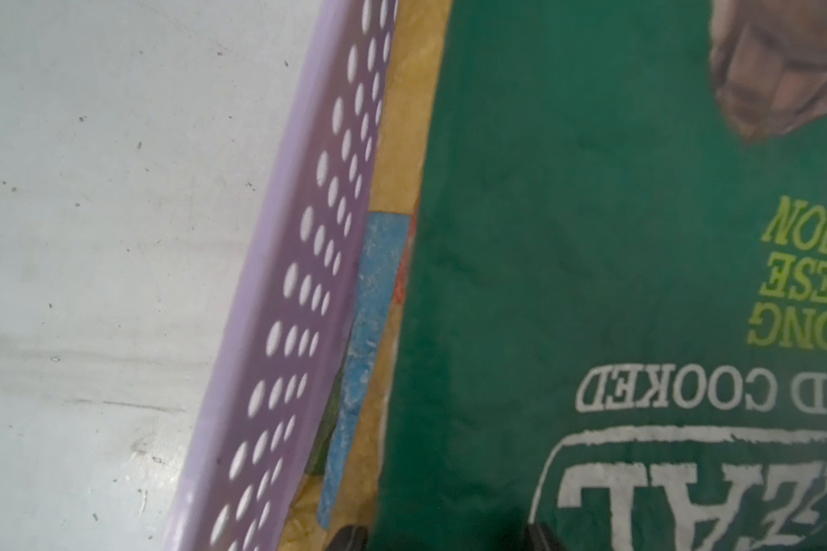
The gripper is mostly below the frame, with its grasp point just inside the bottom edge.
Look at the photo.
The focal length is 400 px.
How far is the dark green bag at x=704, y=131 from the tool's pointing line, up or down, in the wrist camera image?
Should be 8.2 cm up.

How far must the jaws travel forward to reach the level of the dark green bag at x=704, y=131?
4.6 cm along the approach axis.

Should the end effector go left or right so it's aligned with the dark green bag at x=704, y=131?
Right, that's it.

